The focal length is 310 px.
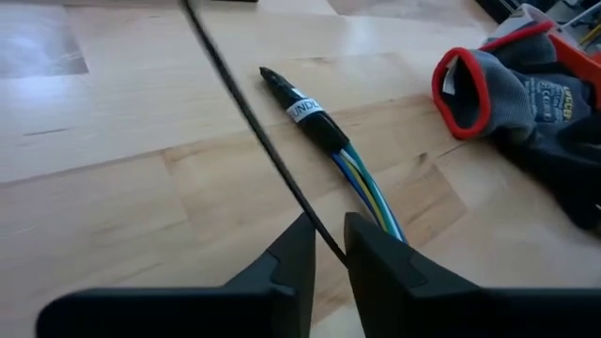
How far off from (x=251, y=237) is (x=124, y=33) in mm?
128

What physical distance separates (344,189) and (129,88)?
0.12 m

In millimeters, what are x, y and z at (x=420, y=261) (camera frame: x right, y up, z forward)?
(26, -20, 68)

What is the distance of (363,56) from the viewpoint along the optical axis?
0.25 meters

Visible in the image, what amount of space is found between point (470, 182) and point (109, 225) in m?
0.22

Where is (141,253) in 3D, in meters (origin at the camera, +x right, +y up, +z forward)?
(-0.060, -0.030, 0.112)

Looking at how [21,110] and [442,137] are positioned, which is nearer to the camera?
[21,110]

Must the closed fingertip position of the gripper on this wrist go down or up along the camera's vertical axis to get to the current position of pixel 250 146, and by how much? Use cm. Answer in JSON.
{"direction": "up", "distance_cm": 3.2}

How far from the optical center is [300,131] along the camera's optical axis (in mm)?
176

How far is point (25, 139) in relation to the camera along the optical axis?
0.377ft

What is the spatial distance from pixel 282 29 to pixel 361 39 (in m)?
0.08

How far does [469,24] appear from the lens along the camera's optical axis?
407 millimetres

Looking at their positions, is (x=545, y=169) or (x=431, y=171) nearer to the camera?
(x=431, y=171)

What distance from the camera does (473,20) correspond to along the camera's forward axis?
0.42 metres

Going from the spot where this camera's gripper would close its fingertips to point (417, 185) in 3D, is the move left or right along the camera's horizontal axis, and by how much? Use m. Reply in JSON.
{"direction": "right", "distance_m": 0.063}

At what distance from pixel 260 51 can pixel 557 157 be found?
0.24 meters

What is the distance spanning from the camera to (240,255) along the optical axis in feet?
0.41

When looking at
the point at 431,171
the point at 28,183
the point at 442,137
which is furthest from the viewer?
the point at 442,137

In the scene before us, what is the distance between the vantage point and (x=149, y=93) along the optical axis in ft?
0.48

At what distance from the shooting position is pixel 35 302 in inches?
3.66

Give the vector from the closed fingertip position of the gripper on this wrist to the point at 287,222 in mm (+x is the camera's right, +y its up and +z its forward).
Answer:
(-17, -5, 34)

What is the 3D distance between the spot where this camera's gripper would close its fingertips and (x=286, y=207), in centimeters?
4.2

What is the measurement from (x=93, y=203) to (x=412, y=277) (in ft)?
0.38

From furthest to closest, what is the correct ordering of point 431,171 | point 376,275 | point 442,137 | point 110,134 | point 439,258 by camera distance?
point 442,137 → point 431,171 → point 439,258 → point 110,134 → point 376,275

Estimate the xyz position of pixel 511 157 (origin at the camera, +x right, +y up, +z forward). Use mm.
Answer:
(180, 13, 261)

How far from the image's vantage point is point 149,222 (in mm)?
118

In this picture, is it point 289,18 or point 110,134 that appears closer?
point 110,134
